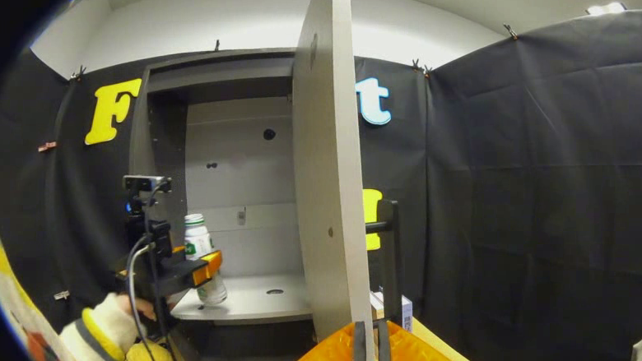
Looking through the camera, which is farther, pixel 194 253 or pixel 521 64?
pixel 521 64

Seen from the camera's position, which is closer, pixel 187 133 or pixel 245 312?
pixel 245 312

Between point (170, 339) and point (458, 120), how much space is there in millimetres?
1173

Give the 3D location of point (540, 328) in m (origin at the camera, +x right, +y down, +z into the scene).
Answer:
(0.669, 0.522, 0.482)

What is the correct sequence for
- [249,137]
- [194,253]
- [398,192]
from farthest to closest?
[398,192], [249,137], [194,253]

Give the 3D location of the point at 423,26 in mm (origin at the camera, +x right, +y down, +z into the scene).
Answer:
(482, -940, 1094)

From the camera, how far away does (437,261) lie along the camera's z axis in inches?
37.57

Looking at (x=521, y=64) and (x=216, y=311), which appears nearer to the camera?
(x=216, y=311)

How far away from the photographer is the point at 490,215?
29.80 inches

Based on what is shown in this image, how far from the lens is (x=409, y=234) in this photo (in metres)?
0.96

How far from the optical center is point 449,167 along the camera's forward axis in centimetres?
93.9

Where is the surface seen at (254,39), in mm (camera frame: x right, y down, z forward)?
(-310, -683, 963)

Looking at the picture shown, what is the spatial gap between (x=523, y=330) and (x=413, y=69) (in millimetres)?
1239

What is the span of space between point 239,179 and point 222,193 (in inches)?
2.48

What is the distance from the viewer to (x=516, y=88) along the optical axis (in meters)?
0.63

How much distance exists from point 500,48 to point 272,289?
109.8 cm

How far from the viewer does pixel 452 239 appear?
923 mm

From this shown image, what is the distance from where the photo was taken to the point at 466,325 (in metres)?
0.80

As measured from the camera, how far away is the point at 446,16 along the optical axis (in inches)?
44.46

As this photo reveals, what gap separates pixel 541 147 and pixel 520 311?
61.0 cm

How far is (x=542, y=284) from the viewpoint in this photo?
20.44 inches

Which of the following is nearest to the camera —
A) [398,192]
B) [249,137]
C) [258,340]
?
[258,340]

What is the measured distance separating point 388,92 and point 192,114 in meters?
0.72
